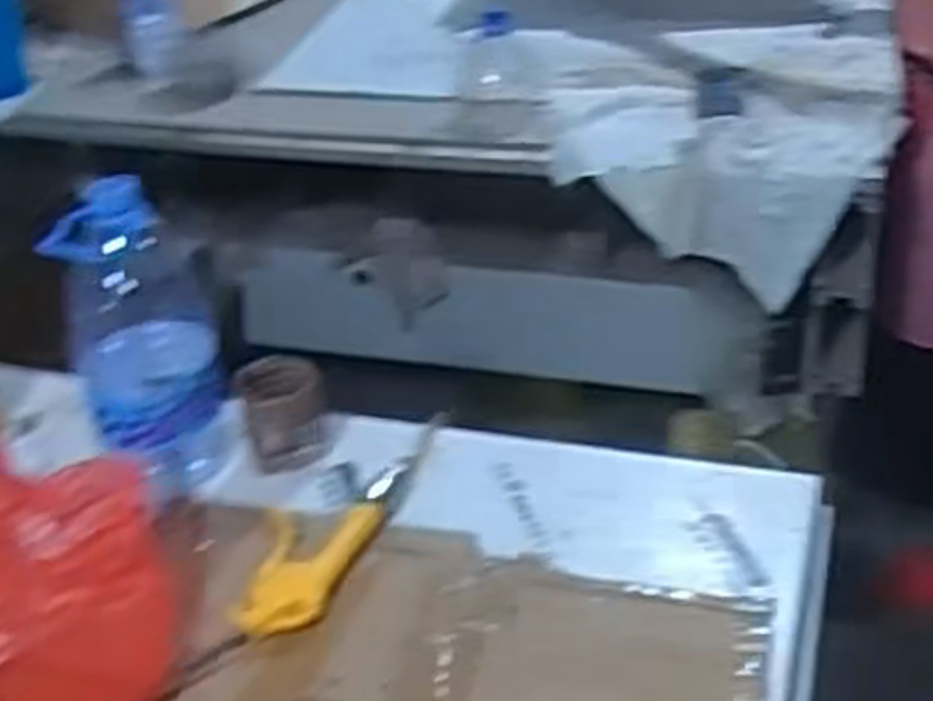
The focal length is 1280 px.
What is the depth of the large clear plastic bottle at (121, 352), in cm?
98.4
